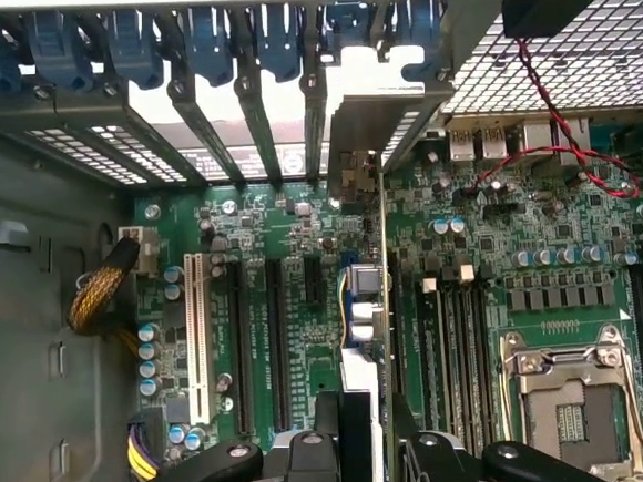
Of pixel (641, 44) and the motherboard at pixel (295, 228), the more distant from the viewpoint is the motherboard at pixel (295, 228).
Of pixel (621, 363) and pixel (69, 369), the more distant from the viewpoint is pixel (621, 363).
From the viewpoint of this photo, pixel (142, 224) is 23.9 centimeters away.
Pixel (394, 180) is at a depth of 24.7 centimeters.
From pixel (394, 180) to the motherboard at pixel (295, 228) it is 6.2 centimeters.
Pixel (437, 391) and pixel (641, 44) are 18.0 centimeters apart.
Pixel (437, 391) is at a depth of 23.4 centimeters.
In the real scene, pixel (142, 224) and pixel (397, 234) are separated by 14.1 centimeters, point to point.
